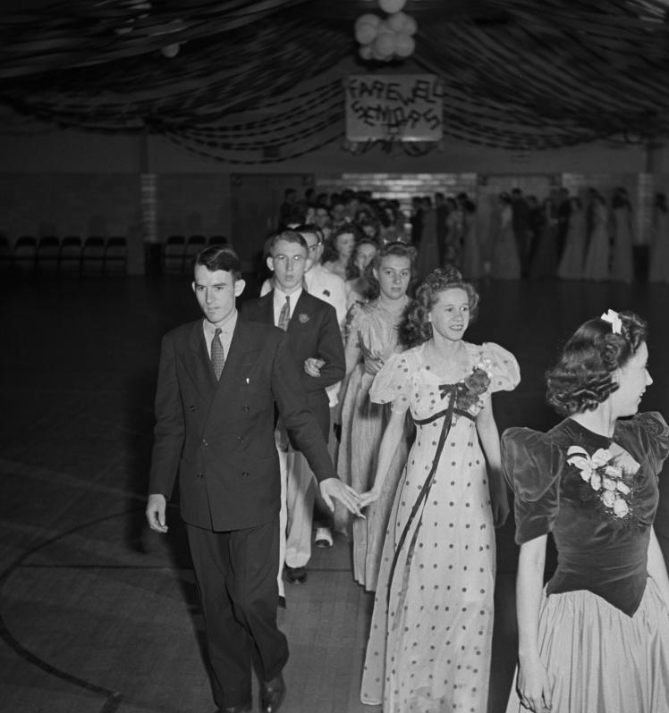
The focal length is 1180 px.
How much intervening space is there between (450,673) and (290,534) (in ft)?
5.31

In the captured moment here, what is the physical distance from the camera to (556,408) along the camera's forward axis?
9.39ft

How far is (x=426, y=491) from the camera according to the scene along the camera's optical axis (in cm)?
389

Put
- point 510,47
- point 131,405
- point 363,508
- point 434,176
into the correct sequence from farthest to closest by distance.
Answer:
point 434,176 > point 510,47 > point 131,405 > point 363,508

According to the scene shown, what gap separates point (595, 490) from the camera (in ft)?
9.11

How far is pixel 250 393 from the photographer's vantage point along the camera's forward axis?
3848 millimetres

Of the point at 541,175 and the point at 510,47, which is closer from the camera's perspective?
the point at 510,47

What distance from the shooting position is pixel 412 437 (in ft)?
15.6

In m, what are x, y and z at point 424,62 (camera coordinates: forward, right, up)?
(19.12, 1.45, 4.73)

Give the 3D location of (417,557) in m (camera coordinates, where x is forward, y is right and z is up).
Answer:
(3.88, 0.27, -0.66)

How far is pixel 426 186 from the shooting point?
21553 mm

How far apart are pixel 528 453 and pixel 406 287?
2420 mm

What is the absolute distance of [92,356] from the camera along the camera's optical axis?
465 inches

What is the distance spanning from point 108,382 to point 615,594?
26.3 ft

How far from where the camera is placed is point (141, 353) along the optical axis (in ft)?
39.0

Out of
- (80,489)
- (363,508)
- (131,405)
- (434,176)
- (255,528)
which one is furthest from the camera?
(434,176)

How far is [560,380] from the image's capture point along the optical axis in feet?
9.27

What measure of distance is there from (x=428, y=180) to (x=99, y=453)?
47.7ft

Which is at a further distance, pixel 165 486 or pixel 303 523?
pixel 303 523

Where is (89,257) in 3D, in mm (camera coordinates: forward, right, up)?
(21911, -4516, 1822)

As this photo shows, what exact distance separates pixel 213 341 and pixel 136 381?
22.1 feet

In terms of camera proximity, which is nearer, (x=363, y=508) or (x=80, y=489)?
(x=363, y=508)

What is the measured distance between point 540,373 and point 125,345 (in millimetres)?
4525
